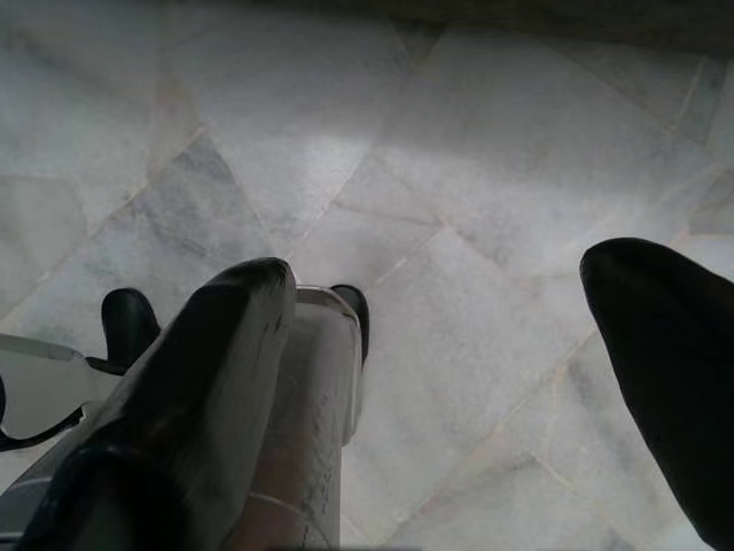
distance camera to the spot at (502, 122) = 606 mm
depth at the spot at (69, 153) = 626 mm
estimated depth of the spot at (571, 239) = 604 mm
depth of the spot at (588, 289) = 98 mm
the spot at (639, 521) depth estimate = 609 mm
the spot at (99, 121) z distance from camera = 624 mm
